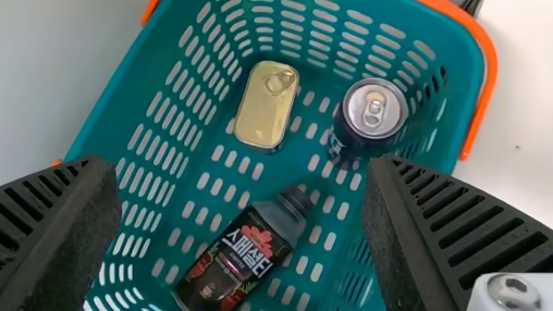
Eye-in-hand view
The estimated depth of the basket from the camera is 32 centimetres.
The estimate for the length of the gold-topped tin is 10 centimetres.
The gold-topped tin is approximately 6 centimetres in width.
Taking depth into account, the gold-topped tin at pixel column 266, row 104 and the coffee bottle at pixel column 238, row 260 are 17 centimetres apart.
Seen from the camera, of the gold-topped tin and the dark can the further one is the gold-topped tin.
